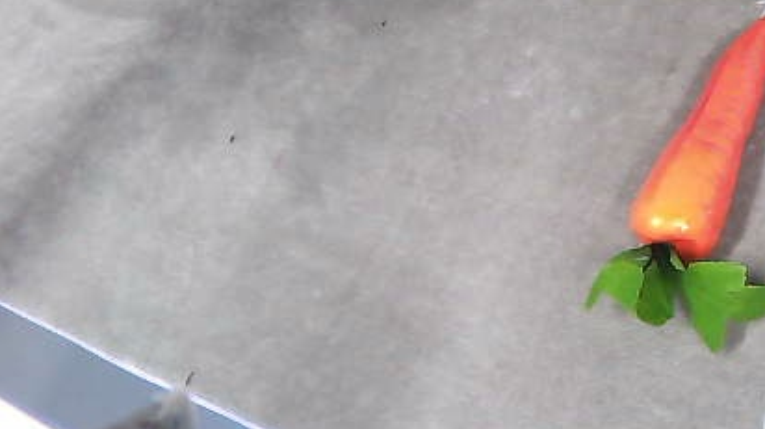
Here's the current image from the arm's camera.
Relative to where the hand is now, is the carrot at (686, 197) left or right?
right
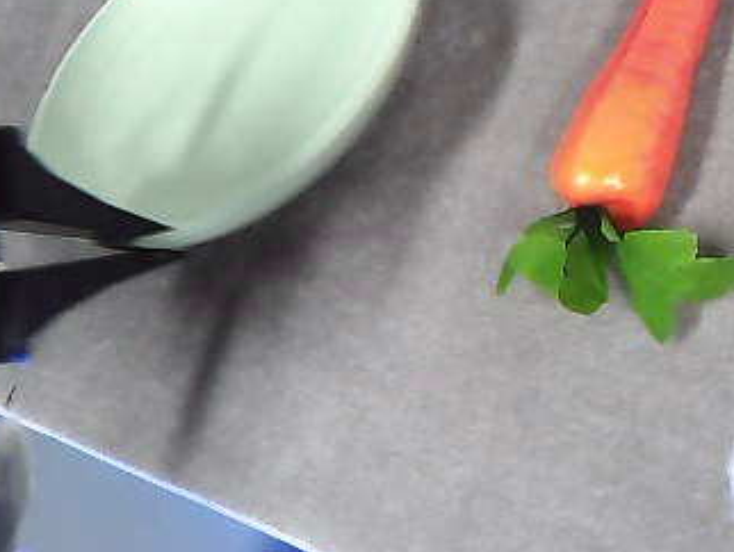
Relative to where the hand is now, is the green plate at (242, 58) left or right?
left
